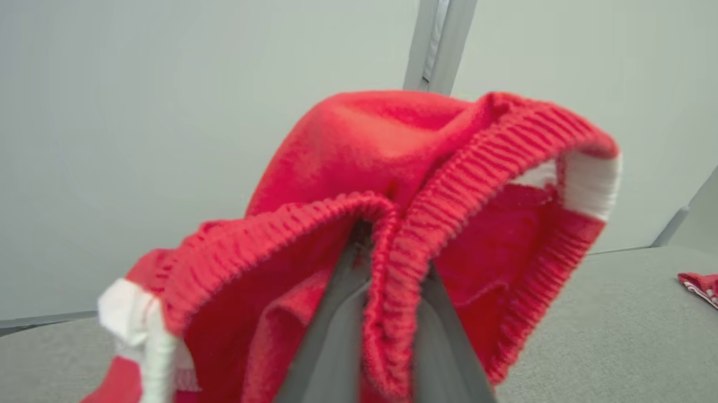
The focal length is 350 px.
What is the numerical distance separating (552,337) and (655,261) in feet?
1.040

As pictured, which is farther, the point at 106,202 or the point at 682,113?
the point at 682,113

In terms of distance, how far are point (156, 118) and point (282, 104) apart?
0.175 metres

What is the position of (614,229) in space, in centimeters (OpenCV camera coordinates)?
(72.2, 7.9, 92.1)

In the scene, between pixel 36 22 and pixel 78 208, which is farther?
pixel 78 208

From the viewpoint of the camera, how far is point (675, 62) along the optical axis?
638mm

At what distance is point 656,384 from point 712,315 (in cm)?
20.2

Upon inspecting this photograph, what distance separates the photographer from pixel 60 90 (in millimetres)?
442

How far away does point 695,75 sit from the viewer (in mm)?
670

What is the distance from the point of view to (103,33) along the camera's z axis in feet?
1.378

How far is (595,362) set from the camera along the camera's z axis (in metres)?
0.334

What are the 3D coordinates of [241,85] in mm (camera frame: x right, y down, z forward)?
(-166, -165, 493)

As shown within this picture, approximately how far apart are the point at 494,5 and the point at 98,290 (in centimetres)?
83.0

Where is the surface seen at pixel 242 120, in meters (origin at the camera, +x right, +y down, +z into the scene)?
(-0.173, -0.122, 0.521)

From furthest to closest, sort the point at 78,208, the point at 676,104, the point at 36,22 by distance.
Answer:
the point at 676,104 > the point at 78,208 > the point at 36,22

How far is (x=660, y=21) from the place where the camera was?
576 mm

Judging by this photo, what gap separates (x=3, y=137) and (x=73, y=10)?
20.6 cm

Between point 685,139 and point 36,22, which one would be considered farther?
point 685,139

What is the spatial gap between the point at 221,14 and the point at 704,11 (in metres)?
0.842

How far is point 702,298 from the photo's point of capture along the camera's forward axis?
447mm

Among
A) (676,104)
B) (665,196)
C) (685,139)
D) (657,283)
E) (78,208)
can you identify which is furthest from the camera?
(665,196)

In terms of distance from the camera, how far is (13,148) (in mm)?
467

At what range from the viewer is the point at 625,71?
2.043ft
